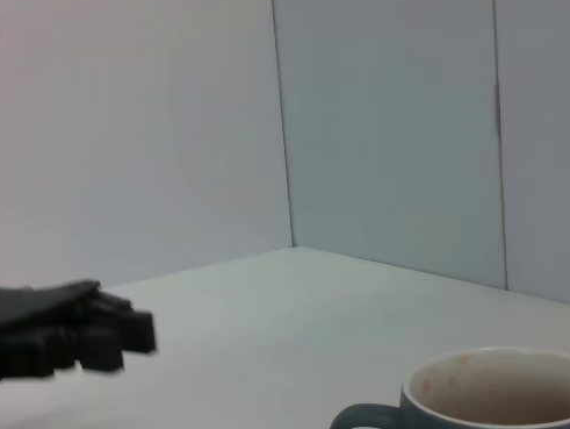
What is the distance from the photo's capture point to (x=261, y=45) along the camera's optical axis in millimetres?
963

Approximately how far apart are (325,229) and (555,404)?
2.166 ft

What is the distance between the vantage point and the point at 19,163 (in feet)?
2.68

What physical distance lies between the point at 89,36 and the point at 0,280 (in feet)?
0.99

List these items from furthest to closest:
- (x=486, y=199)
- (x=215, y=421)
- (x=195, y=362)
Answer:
(x=486, y=199), (x=195, y=362), (x=215, y=421)

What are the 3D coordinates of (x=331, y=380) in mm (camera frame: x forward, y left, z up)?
(510, -34, -122)

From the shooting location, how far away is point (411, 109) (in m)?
0.77

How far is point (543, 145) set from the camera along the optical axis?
2.064 feet

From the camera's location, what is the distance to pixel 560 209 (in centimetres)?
62.5

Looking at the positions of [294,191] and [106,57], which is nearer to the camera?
[106,57]

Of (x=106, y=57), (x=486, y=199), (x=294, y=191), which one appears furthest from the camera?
(x=294, y=191)

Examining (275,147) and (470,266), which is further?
(275,147)

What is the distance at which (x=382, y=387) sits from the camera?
0.49 meters

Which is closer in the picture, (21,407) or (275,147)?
(21,407)

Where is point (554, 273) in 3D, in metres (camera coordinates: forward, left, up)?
(0.641, -0.247, -0.054)

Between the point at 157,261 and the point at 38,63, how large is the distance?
0.28 m

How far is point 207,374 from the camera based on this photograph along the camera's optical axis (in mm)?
548

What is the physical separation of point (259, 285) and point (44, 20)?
0.39m

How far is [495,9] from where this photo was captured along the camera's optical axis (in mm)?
650

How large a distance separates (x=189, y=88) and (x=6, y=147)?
235 millimetres

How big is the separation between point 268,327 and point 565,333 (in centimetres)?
25.8

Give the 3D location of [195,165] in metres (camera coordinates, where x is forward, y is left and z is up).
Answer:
(0.929, 0.117, 0.064)

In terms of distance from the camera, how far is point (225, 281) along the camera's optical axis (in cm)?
85.1
